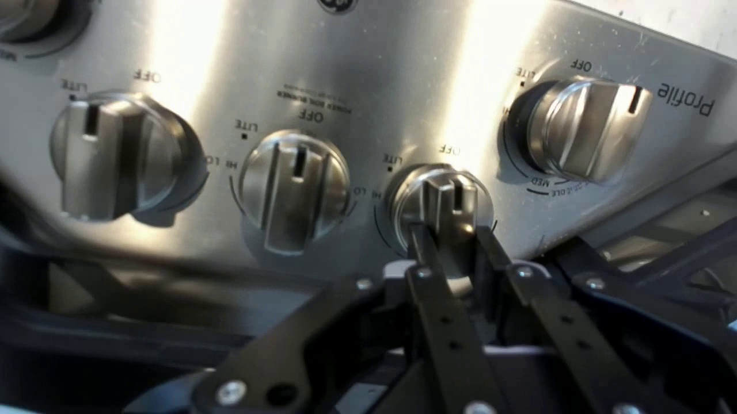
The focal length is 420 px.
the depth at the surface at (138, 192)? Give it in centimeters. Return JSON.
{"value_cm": 14.5}

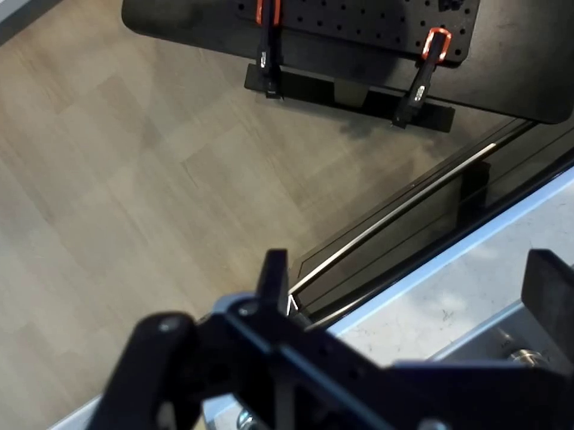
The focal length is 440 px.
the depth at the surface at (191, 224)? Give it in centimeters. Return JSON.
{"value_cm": 139.6}

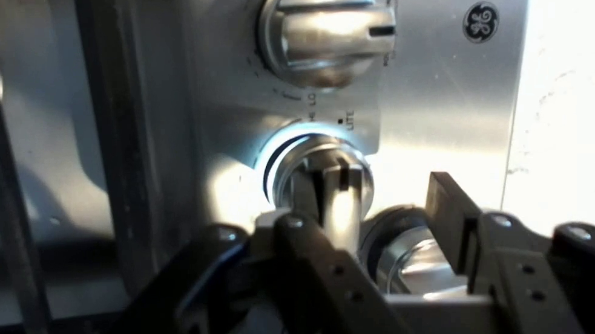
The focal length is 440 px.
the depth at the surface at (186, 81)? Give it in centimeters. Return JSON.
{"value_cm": 17.6}

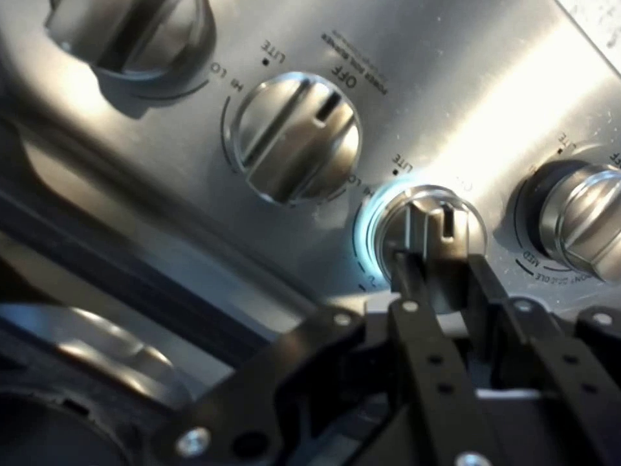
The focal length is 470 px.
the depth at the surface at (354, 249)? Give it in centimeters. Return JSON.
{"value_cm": 19.1}

